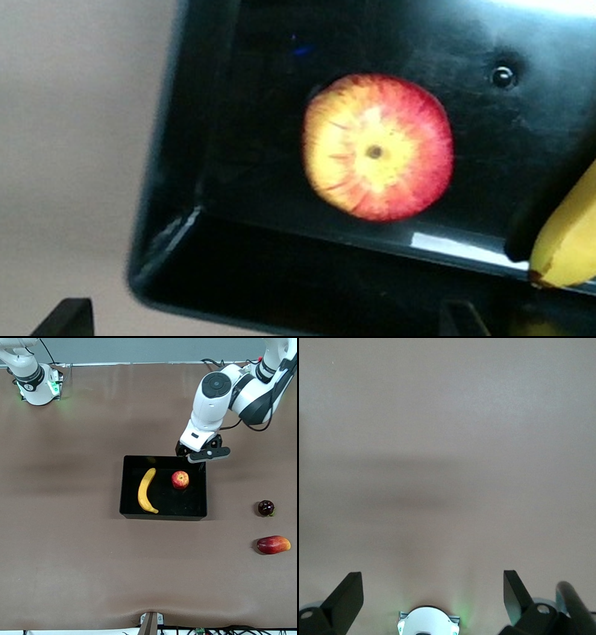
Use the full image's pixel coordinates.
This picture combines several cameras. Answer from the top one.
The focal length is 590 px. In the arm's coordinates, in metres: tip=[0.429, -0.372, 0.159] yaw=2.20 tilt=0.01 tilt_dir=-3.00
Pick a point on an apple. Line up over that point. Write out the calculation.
Apple: pixel (375, 145)
Spot straight below the gripper: (284, 199)
Error right in the picture ≈ 0.043 m
Error up in the picture ≈ 0.039 m
Picture right, in the arm's axes = (cos(yaw), sin(yaw)) = (cos(2.20), sin(2.20)) = (-0.589, 0.808)
Picture up, in the arm's axes = (-sin(yaw), cos(yaw)) = (-0.808, -0.589)
Move = error right × picture right + error up × picture up = 0.043 × (-0.589, 0.808) + 0.039 × (-0.808, -0.589) = (-0.057, 0.012) m
Target = tip + move = (0.429, -0.372) + (-0.057, 0.012) = (0.372, -0.360) m
Length of the move = √((-0.057)² + 0.012²) = 0.058 m
Lined up before the move (within 0.02 m)? 0.058 ≥ 0.02, so no
